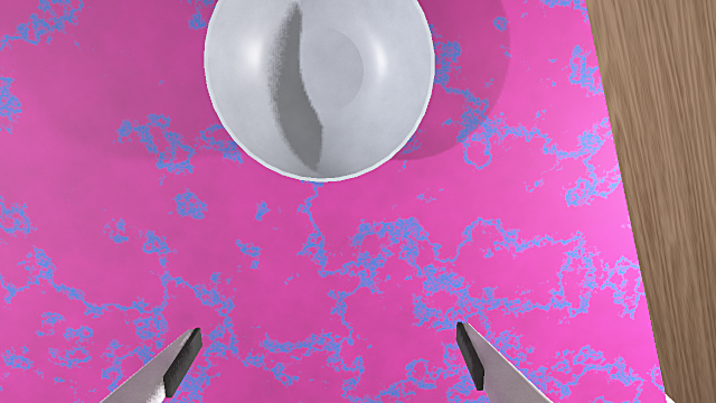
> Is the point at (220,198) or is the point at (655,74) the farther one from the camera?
point at (655,74)
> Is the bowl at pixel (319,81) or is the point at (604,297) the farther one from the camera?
point at (604,297)
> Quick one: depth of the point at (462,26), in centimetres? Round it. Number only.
39
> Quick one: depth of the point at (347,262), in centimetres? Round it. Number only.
45
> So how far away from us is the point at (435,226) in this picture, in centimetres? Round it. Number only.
44
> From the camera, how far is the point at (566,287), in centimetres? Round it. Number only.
47
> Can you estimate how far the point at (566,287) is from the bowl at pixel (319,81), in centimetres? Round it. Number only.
34
